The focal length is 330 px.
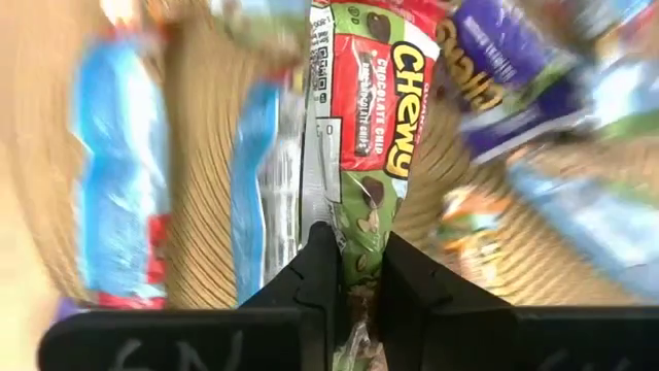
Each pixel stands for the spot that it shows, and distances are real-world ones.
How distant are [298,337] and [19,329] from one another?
0.21 metres

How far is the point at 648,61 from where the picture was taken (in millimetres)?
129

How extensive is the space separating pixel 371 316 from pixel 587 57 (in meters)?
0.13

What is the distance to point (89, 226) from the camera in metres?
0.14

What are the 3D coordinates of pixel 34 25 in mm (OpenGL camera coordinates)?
(-138, 74, -156)

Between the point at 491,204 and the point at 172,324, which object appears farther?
the point at 491,204

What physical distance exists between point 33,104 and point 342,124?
0.17m

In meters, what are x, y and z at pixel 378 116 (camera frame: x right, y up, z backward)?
(0.012, 0.015, -0.077)

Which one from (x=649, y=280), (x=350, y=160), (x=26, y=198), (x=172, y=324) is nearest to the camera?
(x=172, y=324)

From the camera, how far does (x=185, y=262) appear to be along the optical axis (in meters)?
0.16

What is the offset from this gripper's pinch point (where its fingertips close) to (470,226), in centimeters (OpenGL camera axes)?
(4.6, 0.1, -2.2)

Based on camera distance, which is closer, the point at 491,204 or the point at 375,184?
the point at 375,184

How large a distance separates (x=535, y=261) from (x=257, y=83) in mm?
143

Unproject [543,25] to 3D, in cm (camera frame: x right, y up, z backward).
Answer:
(9.1, 6.6, -13.9)

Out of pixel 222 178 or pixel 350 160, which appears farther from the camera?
pixel 222 178

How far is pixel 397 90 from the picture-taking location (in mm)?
77

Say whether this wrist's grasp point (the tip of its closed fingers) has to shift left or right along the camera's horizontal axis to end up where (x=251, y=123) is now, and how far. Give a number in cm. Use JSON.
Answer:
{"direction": "left", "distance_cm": 4.0}

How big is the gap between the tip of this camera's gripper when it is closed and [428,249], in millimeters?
45

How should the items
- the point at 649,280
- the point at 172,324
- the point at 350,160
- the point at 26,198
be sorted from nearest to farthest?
the point at 172,324 < the point at 350,160 < the point at 649,280 < the point at 26,198

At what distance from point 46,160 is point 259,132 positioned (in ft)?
0.38

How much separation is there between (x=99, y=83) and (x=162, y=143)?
3.3 cm

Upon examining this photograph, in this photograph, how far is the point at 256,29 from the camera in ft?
0.41

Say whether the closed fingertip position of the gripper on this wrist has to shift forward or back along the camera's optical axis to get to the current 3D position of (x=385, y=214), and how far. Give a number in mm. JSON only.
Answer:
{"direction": "back", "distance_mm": 28}

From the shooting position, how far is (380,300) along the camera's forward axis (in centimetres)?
8.6

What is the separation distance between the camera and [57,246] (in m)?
0.16

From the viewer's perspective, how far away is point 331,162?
79mm

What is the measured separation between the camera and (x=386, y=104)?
0.08 metres
